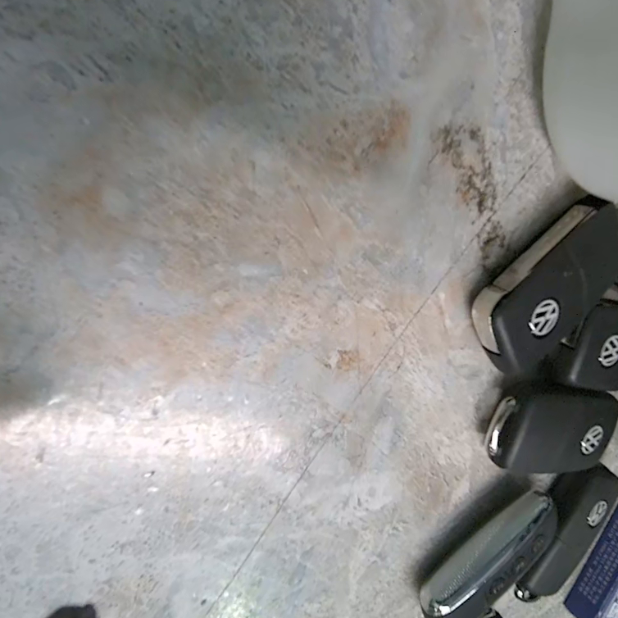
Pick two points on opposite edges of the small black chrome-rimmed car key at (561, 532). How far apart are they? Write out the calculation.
Real size ≈ 6.9 cm
Edges: (523, 600), (601, 464)
Apparent size = √((601 − 523)² + (600 − 464)²) = 157 px
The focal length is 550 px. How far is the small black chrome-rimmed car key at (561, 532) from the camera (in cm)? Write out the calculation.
Depth = focal length × real size / apparent size = 550 × 6.9 / 157 = 24.2 cm
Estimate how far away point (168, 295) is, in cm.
13.1
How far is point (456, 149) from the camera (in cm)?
16.1
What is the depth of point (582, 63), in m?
0.148
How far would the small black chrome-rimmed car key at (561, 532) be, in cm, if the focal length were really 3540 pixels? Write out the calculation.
Depth = focal length × real size / apparent size = 3540 × 6.9 / 157 = 155.6 cm
